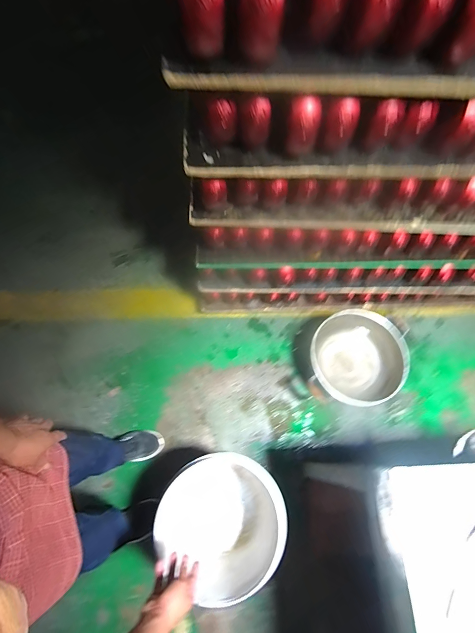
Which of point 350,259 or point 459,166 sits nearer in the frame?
point 459,166

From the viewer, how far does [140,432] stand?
117.1 cm

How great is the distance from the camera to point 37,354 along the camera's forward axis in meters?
1.291

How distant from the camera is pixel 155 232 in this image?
1.553 metres

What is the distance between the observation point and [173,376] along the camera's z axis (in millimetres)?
1292

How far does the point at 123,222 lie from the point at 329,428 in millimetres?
1248

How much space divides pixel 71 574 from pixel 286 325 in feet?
3.351

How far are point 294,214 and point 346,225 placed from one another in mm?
137

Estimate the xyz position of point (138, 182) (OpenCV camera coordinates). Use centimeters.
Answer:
(-43.7, -59.4, 146.6)

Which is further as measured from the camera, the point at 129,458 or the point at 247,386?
the point at 247,386

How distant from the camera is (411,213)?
84.6cm

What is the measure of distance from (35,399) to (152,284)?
60.7cm

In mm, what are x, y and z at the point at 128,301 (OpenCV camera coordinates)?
(-456, -65, 1395)

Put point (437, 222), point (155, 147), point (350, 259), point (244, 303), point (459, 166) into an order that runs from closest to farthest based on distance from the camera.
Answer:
point (459, 166)
point (437, 222)
point (350, 259)
point (244, 303)
point (155, 147)

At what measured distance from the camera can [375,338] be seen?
3.906 feet

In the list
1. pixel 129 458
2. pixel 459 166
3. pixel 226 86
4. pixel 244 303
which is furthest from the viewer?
pixel 244 303

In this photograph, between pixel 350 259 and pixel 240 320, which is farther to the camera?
pixel 240 320

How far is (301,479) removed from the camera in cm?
120.5

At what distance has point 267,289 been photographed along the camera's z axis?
1.137m

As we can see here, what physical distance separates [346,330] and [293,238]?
1.629 ft

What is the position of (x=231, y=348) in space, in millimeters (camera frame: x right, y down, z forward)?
(-23, 127, 1336)

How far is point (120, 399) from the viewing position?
123.6 cm

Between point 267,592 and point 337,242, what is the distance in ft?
3.613
